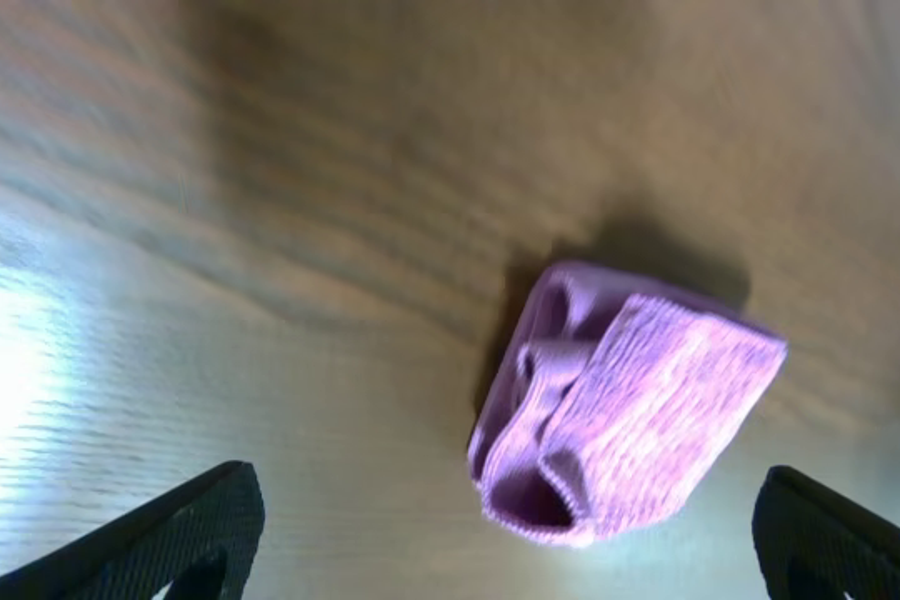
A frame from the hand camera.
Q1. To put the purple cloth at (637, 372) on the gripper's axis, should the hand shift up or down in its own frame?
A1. down

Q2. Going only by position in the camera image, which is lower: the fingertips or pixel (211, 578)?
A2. pixel (211, 578)

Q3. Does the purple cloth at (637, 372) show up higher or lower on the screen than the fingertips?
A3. higher

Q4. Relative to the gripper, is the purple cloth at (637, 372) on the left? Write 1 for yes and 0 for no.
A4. 0

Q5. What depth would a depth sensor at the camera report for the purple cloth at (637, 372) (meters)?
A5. 0.215 meters

